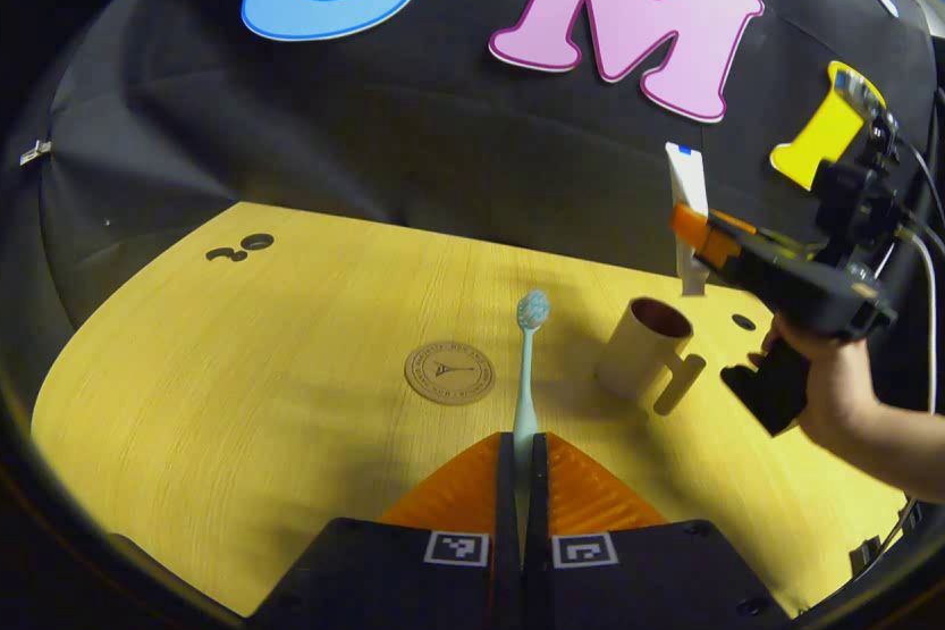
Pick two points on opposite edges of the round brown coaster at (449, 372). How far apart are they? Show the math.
Real size ≈ 8.7 cm
Edge pixels: (404, 373), (495, 373)
Size in pixels = 495 − 404 = 91 px
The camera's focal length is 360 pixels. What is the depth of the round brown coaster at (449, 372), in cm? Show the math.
Depth = focal length × real size / size in pixels = 360 × 8.7 / 91 = 34.4 cm
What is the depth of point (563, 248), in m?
0.613
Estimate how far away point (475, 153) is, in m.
0.487
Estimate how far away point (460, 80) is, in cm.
40.4
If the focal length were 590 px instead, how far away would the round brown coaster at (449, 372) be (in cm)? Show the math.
Depth = focal length × real size / size in pixels = 590 × 8.7 / 91 = 56.4 cm
